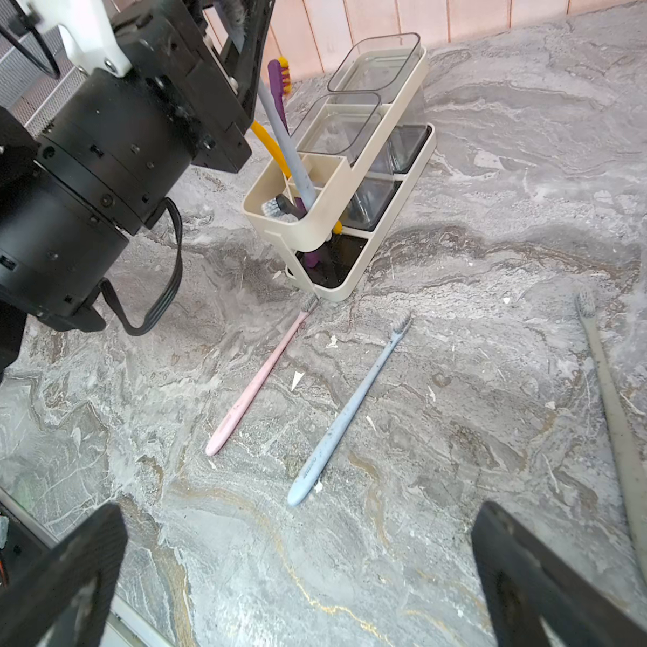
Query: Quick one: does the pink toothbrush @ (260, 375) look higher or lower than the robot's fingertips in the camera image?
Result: In the camera image, the pink toothbrush @ (260, 375) appears higher than the robot's fingertips.
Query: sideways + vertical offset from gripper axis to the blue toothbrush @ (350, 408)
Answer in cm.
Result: The gripper should go 4.1 cm to the right and 12.0 cm down.
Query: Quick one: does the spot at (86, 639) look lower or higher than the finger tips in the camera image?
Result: In the camera image, the spot at (86, 639) appears lower than the finger tips.
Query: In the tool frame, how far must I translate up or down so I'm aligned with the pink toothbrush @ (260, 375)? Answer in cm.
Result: The TCP, moving up or down in gripper coordinates to center on the pink toothbrush @ (260, 375), needs to go 12.9 cm down.
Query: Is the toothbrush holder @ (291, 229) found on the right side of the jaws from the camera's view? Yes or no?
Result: no
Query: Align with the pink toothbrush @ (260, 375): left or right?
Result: Left, that's it.
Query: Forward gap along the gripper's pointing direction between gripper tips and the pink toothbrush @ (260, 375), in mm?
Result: I'd say 250 mm.
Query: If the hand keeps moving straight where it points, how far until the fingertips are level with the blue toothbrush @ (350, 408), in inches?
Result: Estimated 7.5 in.
